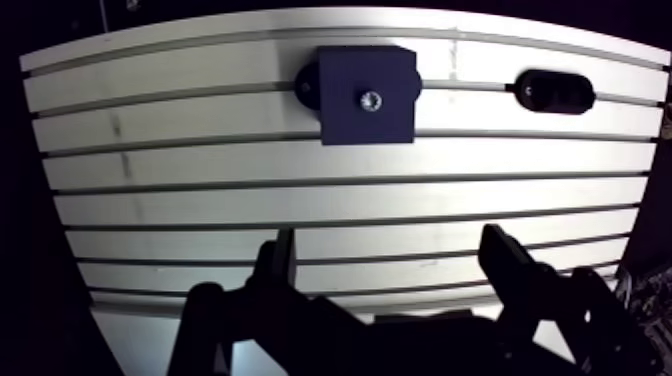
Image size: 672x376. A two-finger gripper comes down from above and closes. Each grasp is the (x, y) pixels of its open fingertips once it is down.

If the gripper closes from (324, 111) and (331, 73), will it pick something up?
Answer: No

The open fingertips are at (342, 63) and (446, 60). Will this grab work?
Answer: No

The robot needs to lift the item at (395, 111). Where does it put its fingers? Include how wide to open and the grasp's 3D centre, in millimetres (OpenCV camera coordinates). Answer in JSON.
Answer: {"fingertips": [[310, 94], [418, 94]], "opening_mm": 90, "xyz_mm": [36, -80, 305]}

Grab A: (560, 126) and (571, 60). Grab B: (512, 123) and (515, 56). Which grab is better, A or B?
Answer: A

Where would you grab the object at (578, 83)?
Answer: [[554, 121], [557, 66]]

